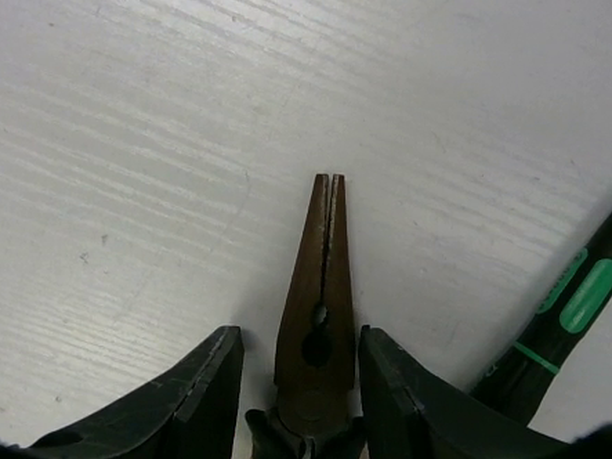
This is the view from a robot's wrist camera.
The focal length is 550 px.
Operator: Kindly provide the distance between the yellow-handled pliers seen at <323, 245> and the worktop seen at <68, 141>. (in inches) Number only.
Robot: 2.9
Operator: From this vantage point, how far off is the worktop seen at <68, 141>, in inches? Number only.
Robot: 5.6
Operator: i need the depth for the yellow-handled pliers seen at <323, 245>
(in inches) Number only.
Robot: 5.6
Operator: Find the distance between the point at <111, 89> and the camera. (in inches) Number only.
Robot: 5.6
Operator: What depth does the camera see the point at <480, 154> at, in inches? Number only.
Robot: 5.6
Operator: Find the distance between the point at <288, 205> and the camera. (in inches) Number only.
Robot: 5.7
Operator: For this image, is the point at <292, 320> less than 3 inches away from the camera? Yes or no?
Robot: no
